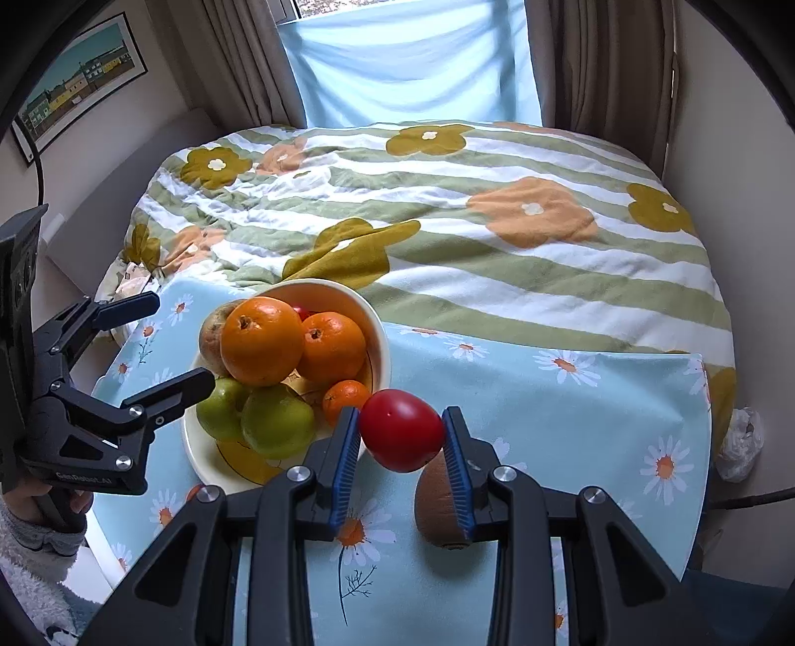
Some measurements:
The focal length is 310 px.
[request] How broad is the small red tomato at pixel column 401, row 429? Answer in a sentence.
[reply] I'd estimate 3.2 cm.
